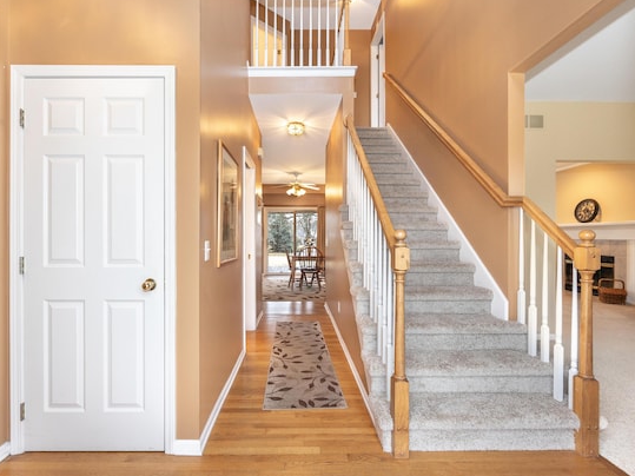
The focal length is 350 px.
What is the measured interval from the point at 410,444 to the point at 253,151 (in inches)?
147

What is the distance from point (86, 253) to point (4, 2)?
1.48m

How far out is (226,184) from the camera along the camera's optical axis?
9.07 feet

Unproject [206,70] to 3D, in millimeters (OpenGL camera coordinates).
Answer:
(-694, 1051, -2134)

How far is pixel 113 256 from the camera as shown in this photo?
1957 mm

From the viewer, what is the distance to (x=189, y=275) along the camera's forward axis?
6.49 ft

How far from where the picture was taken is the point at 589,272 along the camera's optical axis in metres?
1.98

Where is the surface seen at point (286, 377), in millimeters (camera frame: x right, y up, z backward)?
(-277, -1243, -3087)

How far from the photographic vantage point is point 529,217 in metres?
2.45

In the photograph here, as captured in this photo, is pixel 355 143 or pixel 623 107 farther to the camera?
pixel 623 107

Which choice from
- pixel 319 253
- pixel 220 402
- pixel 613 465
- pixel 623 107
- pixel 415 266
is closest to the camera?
pixel 613 465

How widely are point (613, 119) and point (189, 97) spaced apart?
492cm

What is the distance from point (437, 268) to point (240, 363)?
2075 millimetres

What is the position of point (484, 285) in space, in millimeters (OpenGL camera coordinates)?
(1340, -382, -2835)

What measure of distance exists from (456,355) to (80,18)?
10.2ft

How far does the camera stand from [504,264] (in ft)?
8.56

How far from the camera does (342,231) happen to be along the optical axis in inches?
138

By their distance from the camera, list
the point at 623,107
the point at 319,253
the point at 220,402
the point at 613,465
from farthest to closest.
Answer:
the point at 319,253 > the point at 623,107 > the point at 220,402 > the point at 613,465

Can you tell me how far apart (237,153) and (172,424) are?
2294 millimetres

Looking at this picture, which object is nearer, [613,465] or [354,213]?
[613,465]

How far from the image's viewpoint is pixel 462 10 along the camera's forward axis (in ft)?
10.2

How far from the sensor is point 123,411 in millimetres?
1960

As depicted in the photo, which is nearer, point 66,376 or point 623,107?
point 66,376
